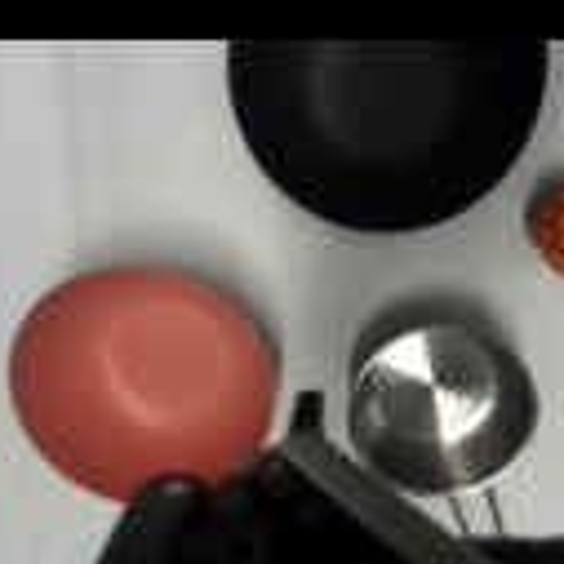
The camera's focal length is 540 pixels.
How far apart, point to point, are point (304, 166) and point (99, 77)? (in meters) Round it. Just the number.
0.15
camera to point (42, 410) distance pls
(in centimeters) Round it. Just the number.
39
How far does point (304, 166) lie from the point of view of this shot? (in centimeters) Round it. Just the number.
35
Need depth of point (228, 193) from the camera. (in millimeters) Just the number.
386
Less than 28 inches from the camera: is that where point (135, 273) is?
yes
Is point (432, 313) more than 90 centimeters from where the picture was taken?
no
